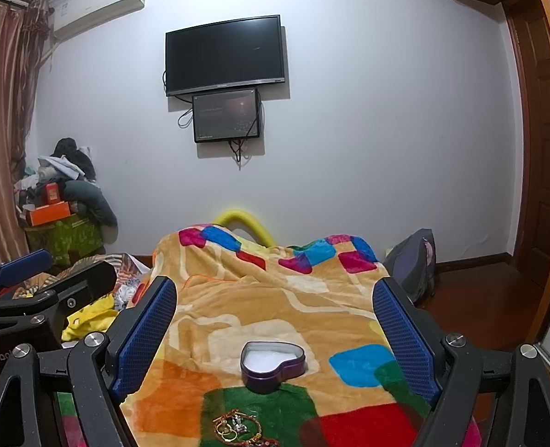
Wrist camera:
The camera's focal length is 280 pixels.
> What's the as-the-crow-flies distance from the backpack @ <414, 266> to the spot at pixel <211, 113>?
a) 0.8 metres
b) 2.7 metres
c) 0.4 metres
d) 1.5 metres
d
> Quick check: how far is the spot at pixel <354, 246> from the spot at pixel <154, 157>?
a) 1.4 metres
b) 0.9 metres
a
> distance camera the backpack @ <414, 266>
a) 1.4 metres
b) 0.4 metres
c) 0.8 metres
a
> How far back from the lens is the spot at pixel <56, 55>?
a) 0.7 metres
b) 1.5 metres
c) 1.0 metres
b
> I need the actual distance from the spot at pixel <56, 55> to the spot at pixel <182, 323>, not the on-screen one.
a) 1.6 metres
b) 1.1 metres
c) 2.5 metres
d) 0.7 metres
c
> need distance the spot at pixel <266, 155> to the spot at pixel <114, 390>
a) 1.1 metres
b) 1.7 metres
b
